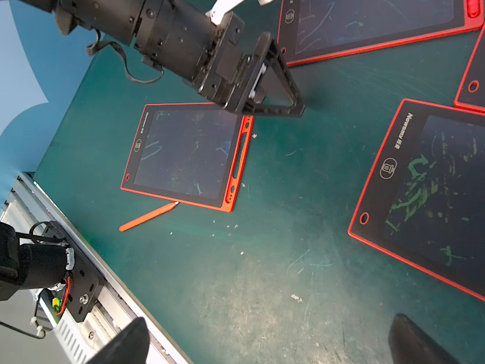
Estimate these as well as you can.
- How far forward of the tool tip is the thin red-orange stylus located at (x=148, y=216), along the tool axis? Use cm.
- I'd say 26.3 centimeters.
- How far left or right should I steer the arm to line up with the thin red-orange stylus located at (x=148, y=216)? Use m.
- It's 0.180 meters left.
